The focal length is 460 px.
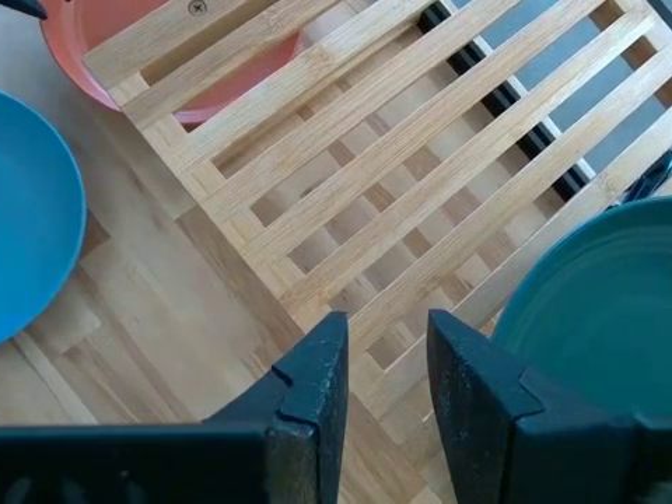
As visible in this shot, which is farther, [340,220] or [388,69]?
[340,220]

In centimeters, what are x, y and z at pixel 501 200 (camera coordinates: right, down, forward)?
(7.9, -2.4, 21.4)

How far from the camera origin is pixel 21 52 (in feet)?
1.199

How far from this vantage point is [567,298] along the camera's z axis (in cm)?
18.8

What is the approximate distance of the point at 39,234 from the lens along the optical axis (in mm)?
342

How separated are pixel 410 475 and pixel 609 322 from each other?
8.95 inches

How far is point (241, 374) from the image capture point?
0.351 meters

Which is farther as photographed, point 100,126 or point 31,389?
point 100,126

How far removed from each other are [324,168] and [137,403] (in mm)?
233

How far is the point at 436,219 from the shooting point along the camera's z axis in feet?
1.271

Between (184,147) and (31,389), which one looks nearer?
(184,147)

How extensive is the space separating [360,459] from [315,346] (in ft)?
1.009

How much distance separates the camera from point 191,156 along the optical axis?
20.1cm

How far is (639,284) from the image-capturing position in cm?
19.2

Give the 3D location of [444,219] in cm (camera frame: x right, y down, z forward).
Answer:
(9.3, -2.8, 38.9)

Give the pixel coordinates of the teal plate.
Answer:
[648,336]

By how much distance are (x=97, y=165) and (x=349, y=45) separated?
9.58 inches

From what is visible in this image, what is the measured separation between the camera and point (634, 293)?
192 mm
